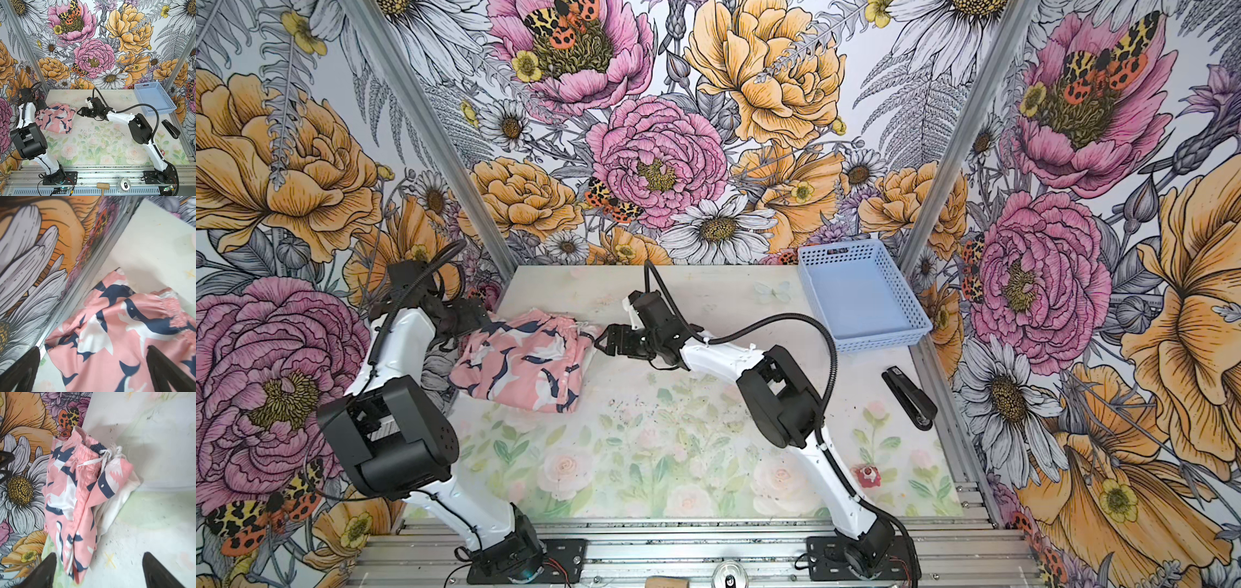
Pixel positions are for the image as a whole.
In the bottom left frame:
The white T-shirt located at (x=115, y=500) — how far ahead of the fingertips along the approach axis?
around 106 millimetres
For the white T-shirt located at (x=115, y=500), what's the left/right correction for the gripper?
right: 30 millimetres
